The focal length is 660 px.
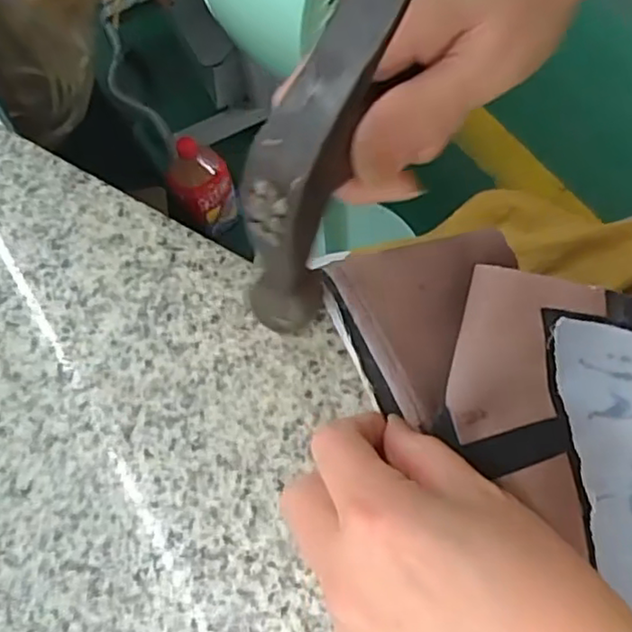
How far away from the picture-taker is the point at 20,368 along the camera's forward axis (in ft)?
0.895

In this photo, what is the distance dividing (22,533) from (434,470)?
154mm

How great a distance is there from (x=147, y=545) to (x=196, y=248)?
12.4 centimetres

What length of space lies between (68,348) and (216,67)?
3.069 feet

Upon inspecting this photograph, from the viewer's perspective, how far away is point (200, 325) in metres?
0.276

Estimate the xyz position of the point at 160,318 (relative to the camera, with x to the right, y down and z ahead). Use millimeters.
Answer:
(-66, 1, 278)

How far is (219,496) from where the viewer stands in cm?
24.9

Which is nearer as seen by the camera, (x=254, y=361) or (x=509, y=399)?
(x=509, y=399)

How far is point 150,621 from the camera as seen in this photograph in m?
0.234

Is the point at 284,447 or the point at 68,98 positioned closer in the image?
the point at 284,447

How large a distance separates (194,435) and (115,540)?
0.046 metres

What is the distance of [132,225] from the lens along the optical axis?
29.8 cm

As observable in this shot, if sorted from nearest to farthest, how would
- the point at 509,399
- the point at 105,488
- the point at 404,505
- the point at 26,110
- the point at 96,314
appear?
1. the point at 404,505
2. the point at 509,399
3. the point at 105,488
4. the point at 96,314
5. the point at 26,110

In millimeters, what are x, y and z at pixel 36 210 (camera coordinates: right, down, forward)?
(-129, -49, 303)

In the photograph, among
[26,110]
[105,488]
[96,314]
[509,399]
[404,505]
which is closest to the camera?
[404,505]

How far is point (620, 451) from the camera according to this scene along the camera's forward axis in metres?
0.247

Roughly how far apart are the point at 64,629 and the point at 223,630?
56 mm

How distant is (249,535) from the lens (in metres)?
0.243

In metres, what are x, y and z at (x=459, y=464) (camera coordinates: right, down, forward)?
(0.045, 0.047, 0.209)

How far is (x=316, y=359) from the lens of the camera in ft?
0.880

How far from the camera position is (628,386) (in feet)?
0.788

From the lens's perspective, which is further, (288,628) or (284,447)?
(284,447)
